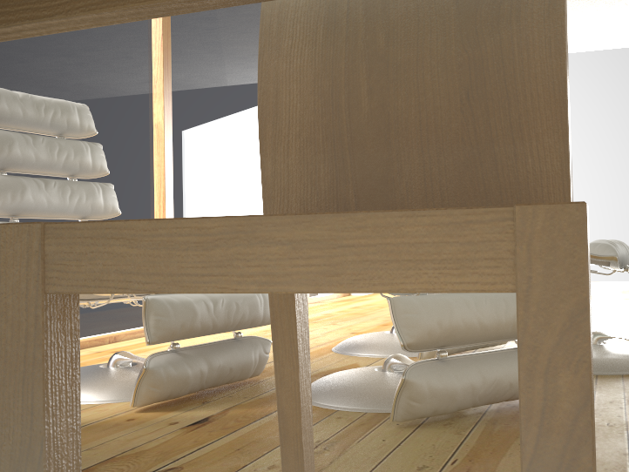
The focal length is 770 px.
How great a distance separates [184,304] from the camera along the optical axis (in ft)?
6.85

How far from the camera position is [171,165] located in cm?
414

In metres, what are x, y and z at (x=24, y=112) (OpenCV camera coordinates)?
(-0.96, -0.41, 2.62)

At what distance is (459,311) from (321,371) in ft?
3.01

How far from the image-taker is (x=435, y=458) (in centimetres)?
150

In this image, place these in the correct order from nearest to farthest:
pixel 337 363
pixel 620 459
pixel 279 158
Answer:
pixel 279 158, pixel 620 459, pixel 337 363

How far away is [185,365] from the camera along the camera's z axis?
2121 mm

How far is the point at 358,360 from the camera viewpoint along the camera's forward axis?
2.86 metres

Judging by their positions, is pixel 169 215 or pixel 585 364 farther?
pixel 169 215

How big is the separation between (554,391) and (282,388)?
549mm

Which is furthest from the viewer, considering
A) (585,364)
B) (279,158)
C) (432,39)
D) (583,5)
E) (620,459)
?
(583,5)

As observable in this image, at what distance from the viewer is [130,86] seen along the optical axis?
385 cm

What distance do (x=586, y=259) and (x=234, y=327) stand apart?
1.93 m

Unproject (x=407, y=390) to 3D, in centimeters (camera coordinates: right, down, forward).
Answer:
(21, 35, 174)

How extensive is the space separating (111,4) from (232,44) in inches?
170

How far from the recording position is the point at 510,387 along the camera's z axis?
6.21ft

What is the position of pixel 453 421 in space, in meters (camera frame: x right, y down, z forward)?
(0.33, 0.44, 1.81)

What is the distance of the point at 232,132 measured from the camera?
15.9 feet

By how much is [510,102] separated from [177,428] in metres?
1.31

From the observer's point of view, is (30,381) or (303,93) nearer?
(30,381)

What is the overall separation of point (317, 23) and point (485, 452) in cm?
99

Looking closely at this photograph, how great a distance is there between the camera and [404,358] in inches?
85.4

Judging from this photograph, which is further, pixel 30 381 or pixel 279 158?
pixel 279 158
